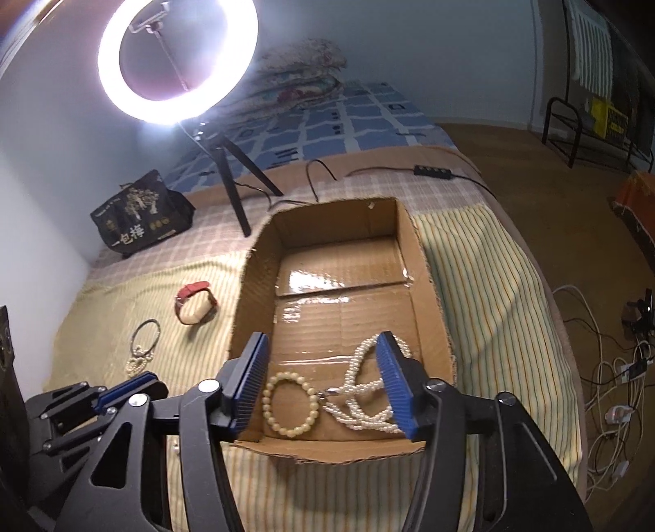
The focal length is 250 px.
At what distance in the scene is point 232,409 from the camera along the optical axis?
0.226 ft

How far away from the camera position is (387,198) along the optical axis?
281 mm

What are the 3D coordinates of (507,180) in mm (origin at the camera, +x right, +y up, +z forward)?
(847, 421, 868)

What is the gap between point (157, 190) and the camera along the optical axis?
39.7cm

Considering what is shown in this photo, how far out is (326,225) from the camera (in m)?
0.317

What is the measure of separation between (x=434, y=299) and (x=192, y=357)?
0.927 ft

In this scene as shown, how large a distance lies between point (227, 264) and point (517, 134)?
6.363 ft

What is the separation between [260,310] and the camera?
0.860 feet

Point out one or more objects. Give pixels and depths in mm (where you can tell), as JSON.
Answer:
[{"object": "wooden floor", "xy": [553, 205]}, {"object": "cream bead bracelet", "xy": [291, 405]}, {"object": "twisted pearl necklace", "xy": [364, 393]}, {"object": "shallow cardboard box", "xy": [340, 287], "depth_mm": 288}, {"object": "lit ring light", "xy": [176, 61]}]

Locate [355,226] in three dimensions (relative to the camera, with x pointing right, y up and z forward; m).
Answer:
(0.041, 0.059, 0.316)

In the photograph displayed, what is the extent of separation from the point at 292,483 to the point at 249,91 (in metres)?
1.218

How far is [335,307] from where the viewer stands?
0.901ft

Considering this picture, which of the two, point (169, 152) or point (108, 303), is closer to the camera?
point (108, 303)

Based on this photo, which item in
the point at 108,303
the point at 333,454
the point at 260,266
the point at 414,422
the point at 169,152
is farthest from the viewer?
the point at 169,152

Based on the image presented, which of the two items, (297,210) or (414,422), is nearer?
(414,422)

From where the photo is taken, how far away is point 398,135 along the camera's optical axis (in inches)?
22.46

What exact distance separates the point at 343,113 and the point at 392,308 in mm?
812

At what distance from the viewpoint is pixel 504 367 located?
0.190 meters
